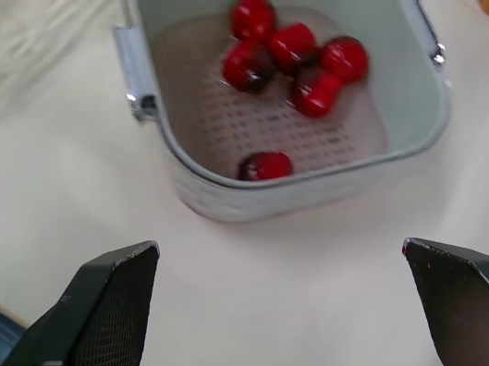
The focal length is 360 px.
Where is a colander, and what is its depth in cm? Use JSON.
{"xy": [388, 117], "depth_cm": 21.2}
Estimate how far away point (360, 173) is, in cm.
16.1
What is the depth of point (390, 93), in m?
0.209
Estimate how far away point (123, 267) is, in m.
0.074
